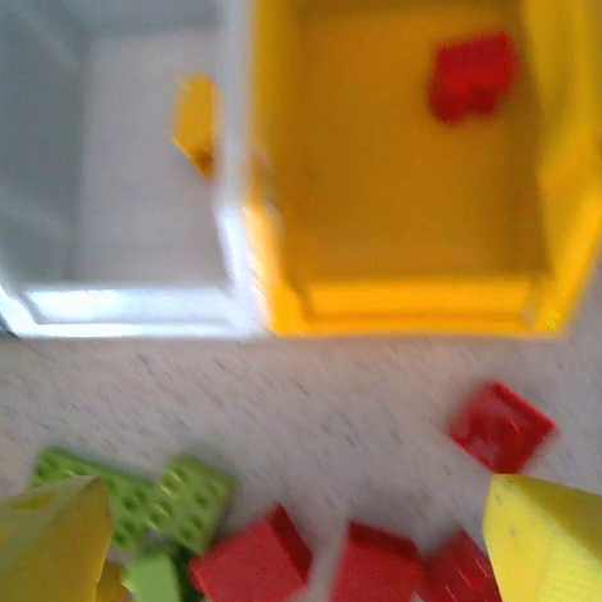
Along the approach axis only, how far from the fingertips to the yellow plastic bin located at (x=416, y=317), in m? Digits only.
0.116
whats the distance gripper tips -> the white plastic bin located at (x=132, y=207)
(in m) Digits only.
0.210
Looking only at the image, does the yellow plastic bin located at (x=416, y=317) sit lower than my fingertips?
no
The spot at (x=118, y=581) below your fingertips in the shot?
yes
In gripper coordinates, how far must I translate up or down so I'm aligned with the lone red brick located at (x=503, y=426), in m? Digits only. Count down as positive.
0.060
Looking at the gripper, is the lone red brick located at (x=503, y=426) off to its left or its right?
right
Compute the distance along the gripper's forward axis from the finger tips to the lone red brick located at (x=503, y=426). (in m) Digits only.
0.097
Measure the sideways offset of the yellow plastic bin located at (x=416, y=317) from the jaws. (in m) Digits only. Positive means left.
-0.050
